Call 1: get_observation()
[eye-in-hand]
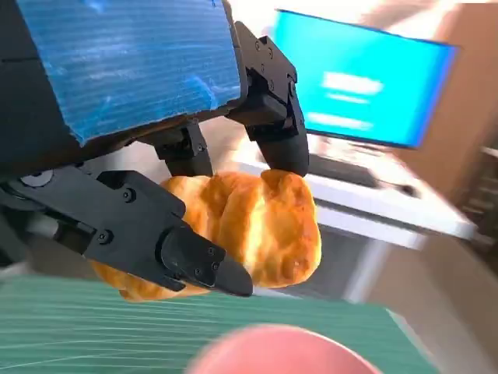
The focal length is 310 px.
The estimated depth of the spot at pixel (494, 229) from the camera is 2253 mm.
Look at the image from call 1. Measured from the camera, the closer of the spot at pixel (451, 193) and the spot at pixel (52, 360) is the spot at pixel (52, 360).
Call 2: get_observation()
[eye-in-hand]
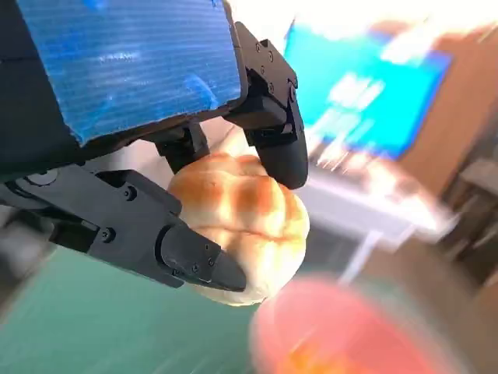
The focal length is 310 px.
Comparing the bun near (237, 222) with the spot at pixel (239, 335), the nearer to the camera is the bun near (237, 222).
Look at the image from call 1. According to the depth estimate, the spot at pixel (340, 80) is 965 mm from the camera.
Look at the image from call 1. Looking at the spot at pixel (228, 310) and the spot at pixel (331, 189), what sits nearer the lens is the spot at pixel (228, 310).
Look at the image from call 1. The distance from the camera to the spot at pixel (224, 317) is 426 mm.
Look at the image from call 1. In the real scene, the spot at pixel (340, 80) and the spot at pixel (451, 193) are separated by 2038 mm, point to point.
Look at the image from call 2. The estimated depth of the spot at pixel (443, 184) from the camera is 2442 mm.
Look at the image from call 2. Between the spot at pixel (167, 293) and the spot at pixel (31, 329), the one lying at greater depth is the spot at pixel (167, 293).
